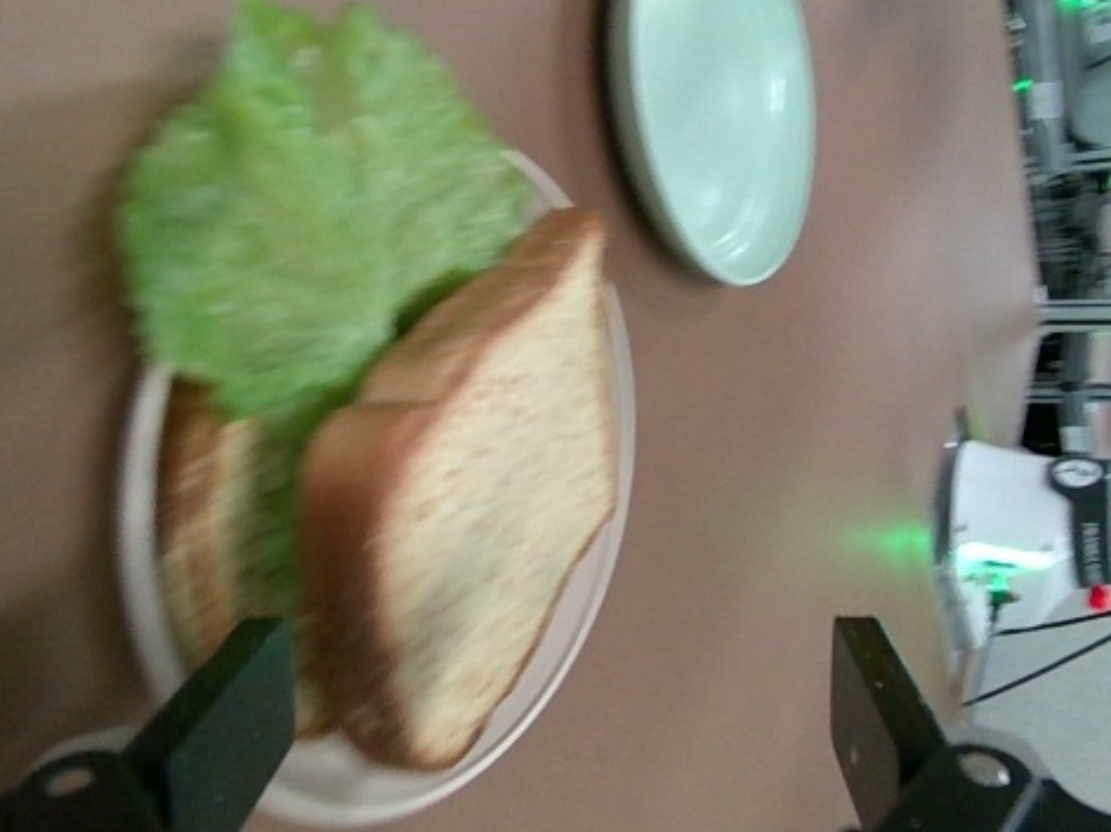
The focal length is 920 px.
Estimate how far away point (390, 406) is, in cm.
20.6
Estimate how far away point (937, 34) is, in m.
0.968
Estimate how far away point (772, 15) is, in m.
0.517
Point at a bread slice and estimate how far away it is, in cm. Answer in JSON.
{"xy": [461, 489], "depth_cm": 22.1}
